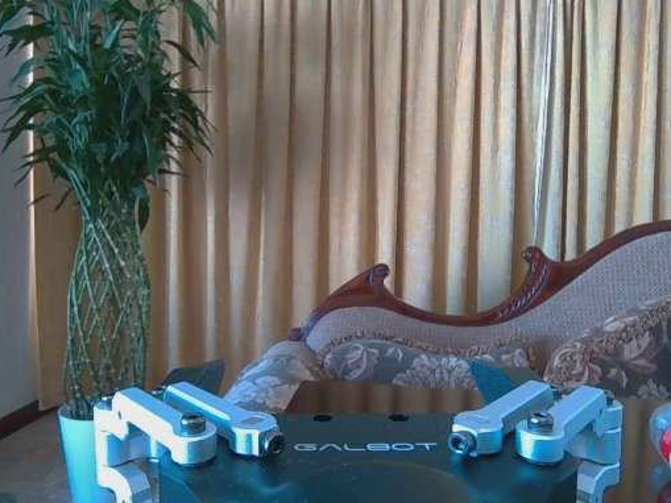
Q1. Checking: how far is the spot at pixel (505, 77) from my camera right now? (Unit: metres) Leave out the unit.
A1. 2.395

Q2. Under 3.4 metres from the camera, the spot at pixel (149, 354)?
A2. yes

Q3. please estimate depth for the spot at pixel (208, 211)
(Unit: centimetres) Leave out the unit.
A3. 256.8

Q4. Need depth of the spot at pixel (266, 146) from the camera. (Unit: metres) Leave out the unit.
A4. 2.537

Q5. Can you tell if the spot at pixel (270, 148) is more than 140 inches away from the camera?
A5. no

